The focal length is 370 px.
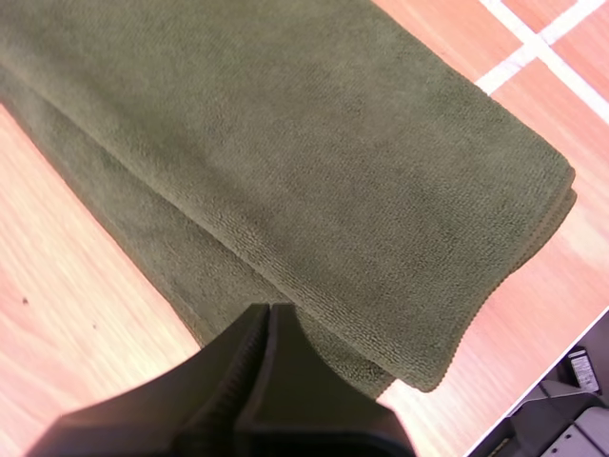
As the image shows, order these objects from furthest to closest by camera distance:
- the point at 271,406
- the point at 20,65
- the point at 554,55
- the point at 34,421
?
the point at 554,55 > the point at 20,65 > the point at 34,421 > the point at 271,406

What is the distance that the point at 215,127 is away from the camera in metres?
0.206

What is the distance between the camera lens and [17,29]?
0.213 m

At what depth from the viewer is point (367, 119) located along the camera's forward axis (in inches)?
8.27

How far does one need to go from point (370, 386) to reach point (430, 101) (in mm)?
161

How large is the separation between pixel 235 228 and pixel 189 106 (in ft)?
0.253

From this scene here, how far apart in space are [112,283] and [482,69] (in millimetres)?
260

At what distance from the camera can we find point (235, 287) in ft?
0.643

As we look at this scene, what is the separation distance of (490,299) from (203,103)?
0.197m

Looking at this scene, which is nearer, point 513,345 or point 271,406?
point 271,406

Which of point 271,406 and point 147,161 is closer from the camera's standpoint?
point 271,406

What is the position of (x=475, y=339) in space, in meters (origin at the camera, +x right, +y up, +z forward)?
(0.091, -0.062, 0.203)

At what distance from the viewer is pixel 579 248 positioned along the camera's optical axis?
216 mm

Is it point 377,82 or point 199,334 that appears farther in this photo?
point 377,82

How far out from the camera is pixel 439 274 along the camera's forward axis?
0.192 meters

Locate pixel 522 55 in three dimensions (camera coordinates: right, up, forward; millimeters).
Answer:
(140, 113, 241)

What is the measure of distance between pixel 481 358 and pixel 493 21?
0.711 ft

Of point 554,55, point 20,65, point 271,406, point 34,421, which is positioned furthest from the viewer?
point 554,55

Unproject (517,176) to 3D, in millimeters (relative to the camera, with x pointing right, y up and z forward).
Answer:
(110, 26, 195)

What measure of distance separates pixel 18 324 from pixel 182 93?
15.3 cm

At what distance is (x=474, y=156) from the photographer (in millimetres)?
202

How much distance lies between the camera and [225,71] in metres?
0.213

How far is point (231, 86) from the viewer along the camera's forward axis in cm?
21.2
